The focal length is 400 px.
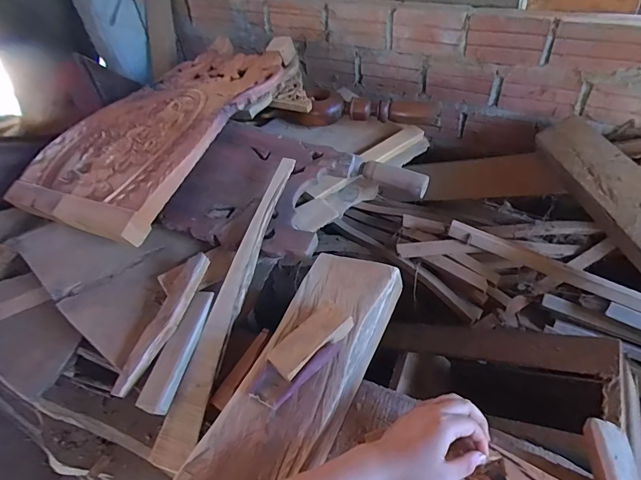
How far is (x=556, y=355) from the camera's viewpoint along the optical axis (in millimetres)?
651

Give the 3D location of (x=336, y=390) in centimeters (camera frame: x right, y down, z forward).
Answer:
(2.0, 18.1, 48.1)

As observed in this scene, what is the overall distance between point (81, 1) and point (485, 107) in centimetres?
117.4

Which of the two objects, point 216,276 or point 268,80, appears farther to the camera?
point 268,80

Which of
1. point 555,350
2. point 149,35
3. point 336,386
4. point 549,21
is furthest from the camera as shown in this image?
point 149,35

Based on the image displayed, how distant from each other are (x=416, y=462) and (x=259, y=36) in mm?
1229

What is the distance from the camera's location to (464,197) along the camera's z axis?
1.03 m

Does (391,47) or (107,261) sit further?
(391,47)

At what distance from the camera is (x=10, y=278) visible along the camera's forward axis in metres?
0.79

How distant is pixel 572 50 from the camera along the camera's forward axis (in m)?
0.81

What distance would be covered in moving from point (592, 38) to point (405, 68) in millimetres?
410

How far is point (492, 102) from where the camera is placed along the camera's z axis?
0.96 meters

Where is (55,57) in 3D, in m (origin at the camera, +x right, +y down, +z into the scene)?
(-0.914, -0.632, 1.443)

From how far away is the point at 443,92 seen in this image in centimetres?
100.8

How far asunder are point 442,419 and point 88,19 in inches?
57.11

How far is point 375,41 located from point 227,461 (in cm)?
97.8

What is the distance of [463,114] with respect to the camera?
39.96 inches

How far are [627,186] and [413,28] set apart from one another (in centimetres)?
58.9

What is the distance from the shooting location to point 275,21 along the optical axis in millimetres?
1137

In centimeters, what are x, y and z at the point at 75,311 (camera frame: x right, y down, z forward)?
(-40.0, 11.7, 68.1)

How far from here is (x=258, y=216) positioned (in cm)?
67.9

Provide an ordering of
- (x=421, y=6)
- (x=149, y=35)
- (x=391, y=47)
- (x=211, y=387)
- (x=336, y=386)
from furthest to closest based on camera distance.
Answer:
(x=149, y=35) → (x=391, y=47) → (x=421, y=6) → (x=211, y=387) → (x=336, y=386)

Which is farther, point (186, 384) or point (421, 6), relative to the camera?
point (421, 6)
